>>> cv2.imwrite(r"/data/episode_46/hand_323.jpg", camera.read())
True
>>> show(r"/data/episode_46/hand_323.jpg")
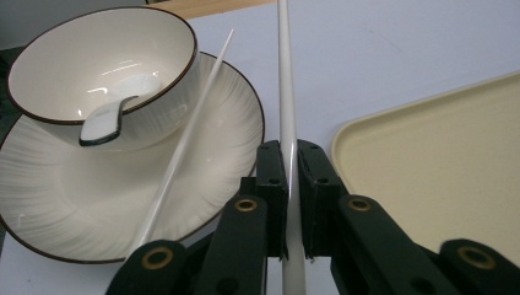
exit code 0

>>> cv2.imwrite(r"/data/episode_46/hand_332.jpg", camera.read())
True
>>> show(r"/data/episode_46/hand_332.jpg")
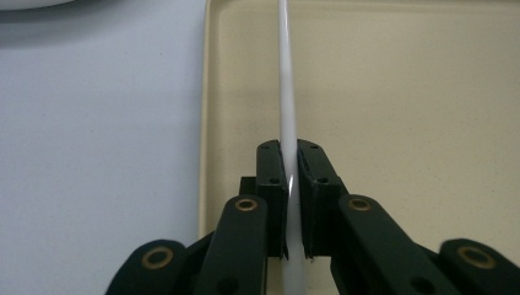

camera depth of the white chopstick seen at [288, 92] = 124 mm.
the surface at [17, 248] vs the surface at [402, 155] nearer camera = The surface at [17, 248].
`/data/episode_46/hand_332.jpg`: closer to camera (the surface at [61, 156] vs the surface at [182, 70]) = The surface at [61, 156].
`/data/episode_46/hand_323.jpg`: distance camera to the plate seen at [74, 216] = 174 mm.
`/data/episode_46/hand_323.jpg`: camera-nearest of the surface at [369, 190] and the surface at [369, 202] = The surface at [369, 202].
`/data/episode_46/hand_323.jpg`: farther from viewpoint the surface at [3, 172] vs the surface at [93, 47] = The surface at [93, 47].
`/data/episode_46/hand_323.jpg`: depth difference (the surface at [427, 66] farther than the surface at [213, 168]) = 71 mm.
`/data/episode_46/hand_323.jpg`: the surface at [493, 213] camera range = 180 mm.
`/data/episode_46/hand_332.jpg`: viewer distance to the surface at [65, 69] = 147 mm.
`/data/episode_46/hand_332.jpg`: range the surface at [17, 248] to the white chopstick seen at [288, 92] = 123 mm.
